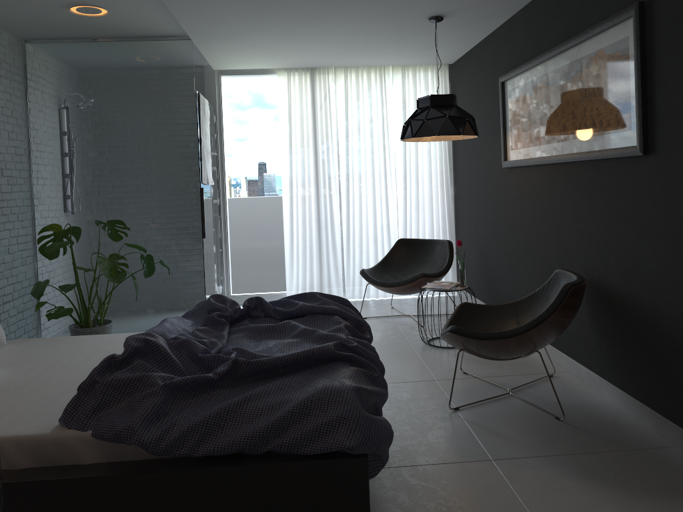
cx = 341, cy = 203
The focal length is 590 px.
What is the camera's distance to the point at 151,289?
5.05 metres

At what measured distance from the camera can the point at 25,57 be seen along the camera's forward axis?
4920 mm

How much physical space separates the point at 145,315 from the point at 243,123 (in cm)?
230

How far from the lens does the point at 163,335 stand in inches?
103

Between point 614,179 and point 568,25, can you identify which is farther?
point 568,25

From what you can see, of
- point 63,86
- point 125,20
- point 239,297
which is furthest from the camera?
point 239,297

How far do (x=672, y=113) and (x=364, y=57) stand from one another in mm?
3532

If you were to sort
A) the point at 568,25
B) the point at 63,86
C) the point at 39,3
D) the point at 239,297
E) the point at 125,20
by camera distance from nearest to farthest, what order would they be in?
the point at 568,25
the point at 39,3
the point at 125,20
the point at 63,86
the point at 239,297

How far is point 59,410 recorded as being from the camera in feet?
7.32

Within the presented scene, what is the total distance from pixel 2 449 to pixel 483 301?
14.1 ft

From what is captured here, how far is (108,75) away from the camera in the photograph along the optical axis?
16.3 ft

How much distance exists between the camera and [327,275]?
20.6 ft

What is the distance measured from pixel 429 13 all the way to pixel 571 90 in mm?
1277

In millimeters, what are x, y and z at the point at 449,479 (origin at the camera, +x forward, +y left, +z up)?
(2463, -453, -1155)

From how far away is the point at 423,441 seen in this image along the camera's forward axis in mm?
2839

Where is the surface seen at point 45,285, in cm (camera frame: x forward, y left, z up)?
(404, 203, -56)

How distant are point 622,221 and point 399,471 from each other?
1.69m

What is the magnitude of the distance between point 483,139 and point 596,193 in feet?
6.75

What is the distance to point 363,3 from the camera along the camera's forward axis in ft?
13.2

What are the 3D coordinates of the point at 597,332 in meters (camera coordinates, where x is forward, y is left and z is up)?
(3.37, -1.46, -0.74)

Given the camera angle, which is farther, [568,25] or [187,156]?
[187,156]

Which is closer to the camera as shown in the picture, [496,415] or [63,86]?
[496,415]

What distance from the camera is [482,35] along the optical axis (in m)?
5.05
